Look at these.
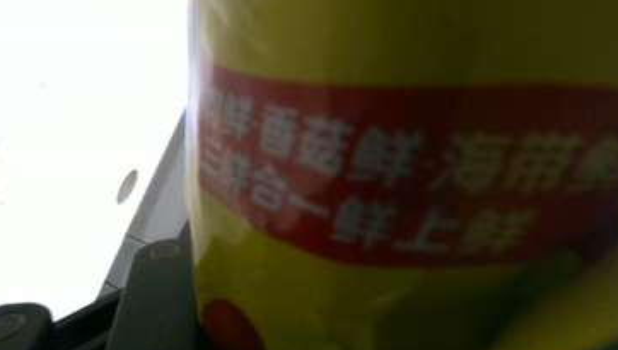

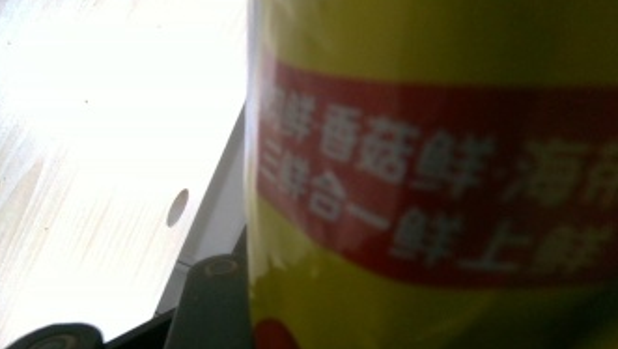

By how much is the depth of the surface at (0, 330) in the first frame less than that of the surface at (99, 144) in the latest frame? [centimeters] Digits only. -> 25.7
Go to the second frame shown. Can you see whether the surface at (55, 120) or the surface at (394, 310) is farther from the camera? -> surface at (55, 120)
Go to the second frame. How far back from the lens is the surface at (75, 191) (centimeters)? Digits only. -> 30.9
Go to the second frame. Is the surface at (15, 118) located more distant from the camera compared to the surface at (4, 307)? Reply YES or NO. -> NO
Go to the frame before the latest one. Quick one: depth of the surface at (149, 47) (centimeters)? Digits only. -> 38.6
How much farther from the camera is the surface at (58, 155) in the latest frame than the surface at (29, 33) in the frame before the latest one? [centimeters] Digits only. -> 6.2
